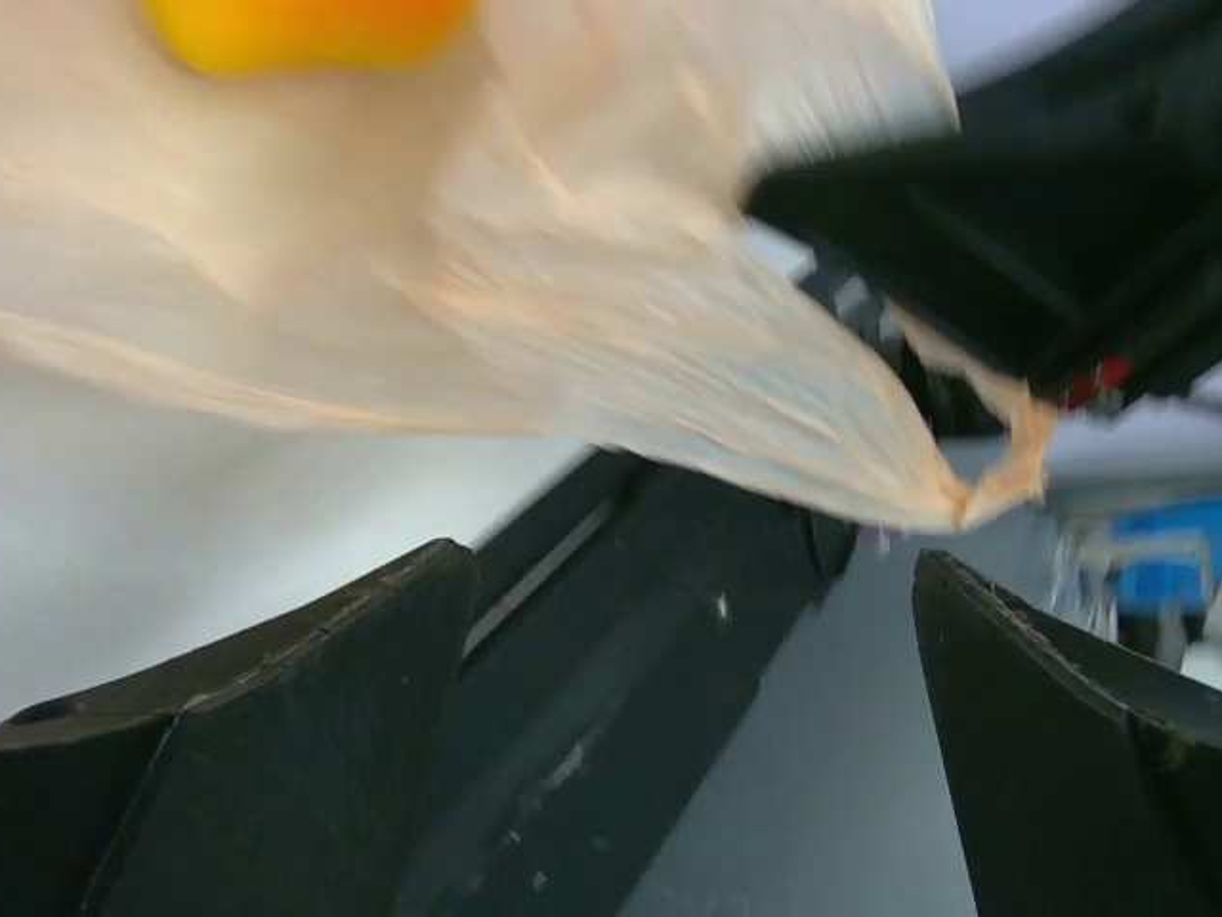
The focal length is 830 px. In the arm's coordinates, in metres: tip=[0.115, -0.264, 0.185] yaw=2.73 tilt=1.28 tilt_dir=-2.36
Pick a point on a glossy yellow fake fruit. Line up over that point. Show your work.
Glossy yellow fake fruit: at (230, 37)
Where the gripper would land: (265, 592)
Error right in the image ≈ -0.038 m
Error up in the image ≈ 0.171 m
Image right, in the arm's axes = (cos(yaw), sin(yaw)) = (cos(2.73), sin(2.73)) = (-0.916, 0.400)
Image up, in the arm's axes = (-sin(yaw), cos(yaw)) = (-0.400, -0.916)
Move = error right · image right + error up · image up = -0.038 · (-0.916, 0.400) + 0.171 · (-0.400, -0.916) = (-0.034, -0.172) m
New position = tip + move = (0.115, -0.264) + (-0.034, -0.172) = (0.081, -0.436) m
Distance to move = √((-0.034)² + (-0.172)²) = 0.175 m
Lined up to begin with (within 0.02 m)? 0.175 ≥ 0.02, so no
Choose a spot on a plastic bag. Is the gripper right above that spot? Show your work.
Plastic bag: at (392, 199)
Where the gripper would land: (265, 592)
Error right in the image ≈ 0.024 m
Error up in the image ≈ 0.143 m
Image right, in the arm's axes = (cos(yaw), sin(yaw)) = (cos(2.73), sin(2.73)) = (-0.916, 0.400)
Image up, in the arm's axes = (-sin(yaw), cos(yaw)) = (-0.400, -0.916)
Move = error right · image right + error up · image up = 0.024 · (-0.916, 0.400) + 0.143 · (-0.400, -0.916) = (-0.079, -0.121) m
New position = tip + move = (0.115, -0.264) + (-0.079, -0.121) = (0.036, -0.385) m
Distance to move = √((-0.079)² + (-0.121)²) = 0.145 m
Lined up (within 0.02 m)? 0.145 ≥ 0.02, so no
